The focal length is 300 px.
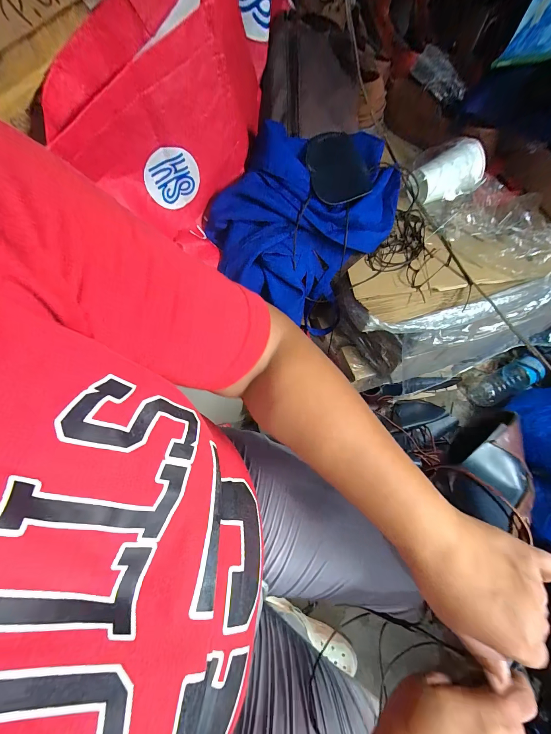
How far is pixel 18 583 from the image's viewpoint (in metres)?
0.122

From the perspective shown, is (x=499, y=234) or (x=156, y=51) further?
(x=499, y=234)

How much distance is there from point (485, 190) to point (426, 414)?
1.533 feet

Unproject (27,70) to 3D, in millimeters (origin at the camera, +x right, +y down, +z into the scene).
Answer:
(-202, -239, 262)

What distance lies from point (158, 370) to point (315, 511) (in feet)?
0.743

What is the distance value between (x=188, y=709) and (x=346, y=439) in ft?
0.587

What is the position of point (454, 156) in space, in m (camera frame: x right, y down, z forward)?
(0.265, -0.307, 0.463)

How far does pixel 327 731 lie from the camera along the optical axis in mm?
267

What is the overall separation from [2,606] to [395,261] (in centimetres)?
51.1

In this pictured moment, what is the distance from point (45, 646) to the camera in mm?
118

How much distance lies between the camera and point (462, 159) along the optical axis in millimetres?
459

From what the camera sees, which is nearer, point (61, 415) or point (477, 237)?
point (61, 415)

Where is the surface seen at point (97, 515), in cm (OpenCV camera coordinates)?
(-9.0, 7.7, 14.6)

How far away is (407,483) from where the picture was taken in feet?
0.711

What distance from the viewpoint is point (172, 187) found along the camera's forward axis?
1.219 feet

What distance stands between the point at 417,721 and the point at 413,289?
17.58 inches

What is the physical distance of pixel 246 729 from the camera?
10.54 inches

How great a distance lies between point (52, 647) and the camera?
0.119 m

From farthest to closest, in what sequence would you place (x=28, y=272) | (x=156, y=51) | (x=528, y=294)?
(x=528, y=294) → (x=156, y=51) → (x=28, y=272)

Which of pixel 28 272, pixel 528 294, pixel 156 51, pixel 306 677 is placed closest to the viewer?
pixel 28 272

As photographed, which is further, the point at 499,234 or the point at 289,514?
the point at 499,234

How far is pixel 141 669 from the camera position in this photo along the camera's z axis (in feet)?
0.432

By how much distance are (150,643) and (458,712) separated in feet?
0.780
